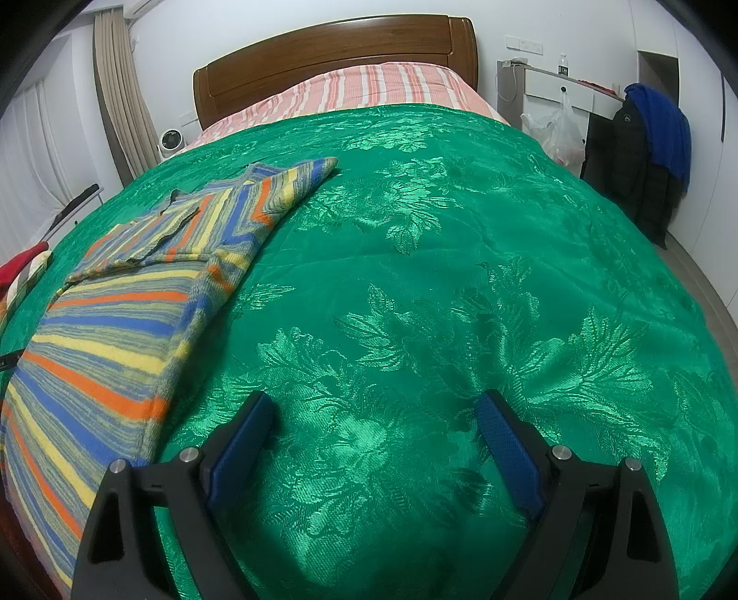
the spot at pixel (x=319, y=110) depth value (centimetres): 96.7
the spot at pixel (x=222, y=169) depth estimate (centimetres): 41.1
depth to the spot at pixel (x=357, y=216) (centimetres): 19.9
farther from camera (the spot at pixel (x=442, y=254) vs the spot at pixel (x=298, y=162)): spot at pixel (x=298, y=162)
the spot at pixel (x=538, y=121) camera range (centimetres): 95.6
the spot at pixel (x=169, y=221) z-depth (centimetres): 27.0
